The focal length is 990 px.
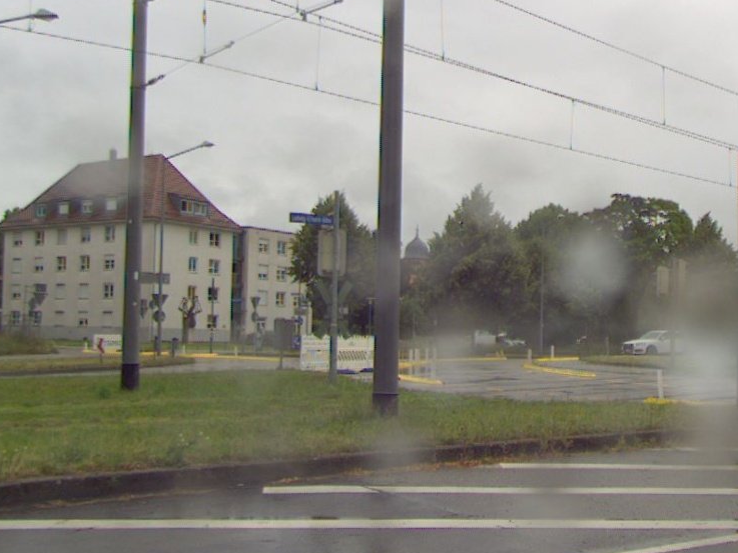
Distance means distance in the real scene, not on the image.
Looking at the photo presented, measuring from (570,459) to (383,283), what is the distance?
161 inches

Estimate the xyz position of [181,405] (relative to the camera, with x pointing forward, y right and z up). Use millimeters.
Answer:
(15109, -2790, -1865)

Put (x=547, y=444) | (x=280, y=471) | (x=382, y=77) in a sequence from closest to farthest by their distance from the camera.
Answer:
(x=280, y=471) < (x=547, y=444) < (x=382, y=77)

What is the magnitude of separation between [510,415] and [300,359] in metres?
16.8

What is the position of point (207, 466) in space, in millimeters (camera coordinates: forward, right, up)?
(7990, -1274, -1462)

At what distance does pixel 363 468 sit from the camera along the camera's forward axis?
8.28 meters

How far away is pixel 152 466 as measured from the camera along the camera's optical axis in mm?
7690

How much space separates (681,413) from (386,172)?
4631 mm

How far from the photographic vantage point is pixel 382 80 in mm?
12615

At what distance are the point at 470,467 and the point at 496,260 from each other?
62.4 m

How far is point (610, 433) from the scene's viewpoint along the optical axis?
10.5 metres

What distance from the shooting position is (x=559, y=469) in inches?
374

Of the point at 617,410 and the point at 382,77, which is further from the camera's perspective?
the point at 382,77

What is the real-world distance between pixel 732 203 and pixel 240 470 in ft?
27.4

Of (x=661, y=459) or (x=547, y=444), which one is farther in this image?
(x=547, y=444)

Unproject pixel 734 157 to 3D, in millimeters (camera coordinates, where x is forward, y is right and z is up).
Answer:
(13280, 5060, 1591)

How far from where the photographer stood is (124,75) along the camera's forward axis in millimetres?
19426

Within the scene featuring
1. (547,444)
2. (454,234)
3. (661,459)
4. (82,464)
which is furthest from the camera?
(454,234)

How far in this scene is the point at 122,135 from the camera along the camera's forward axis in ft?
64.0

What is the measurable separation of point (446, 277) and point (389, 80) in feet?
193

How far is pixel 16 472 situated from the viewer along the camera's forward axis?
731 centimetres

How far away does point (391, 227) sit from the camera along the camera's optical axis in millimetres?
12578

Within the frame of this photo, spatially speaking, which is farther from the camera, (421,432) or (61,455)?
(421,432)
